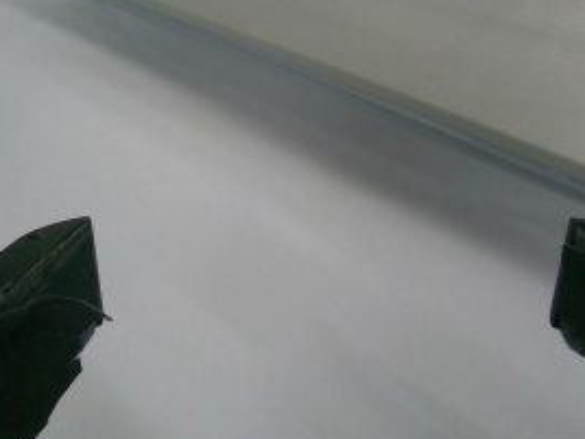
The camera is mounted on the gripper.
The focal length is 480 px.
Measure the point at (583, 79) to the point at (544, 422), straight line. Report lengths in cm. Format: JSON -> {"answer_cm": 14.1}
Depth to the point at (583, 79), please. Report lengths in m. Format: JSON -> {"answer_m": 0.202}
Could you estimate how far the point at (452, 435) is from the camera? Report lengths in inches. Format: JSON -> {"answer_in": 6.0}
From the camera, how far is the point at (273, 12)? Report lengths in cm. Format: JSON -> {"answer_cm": 26.4}
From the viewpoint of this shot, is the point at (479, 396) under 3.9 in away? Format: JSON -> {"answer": false}
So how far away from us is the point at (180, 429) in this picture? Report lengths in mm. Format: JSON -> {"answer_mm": 166}
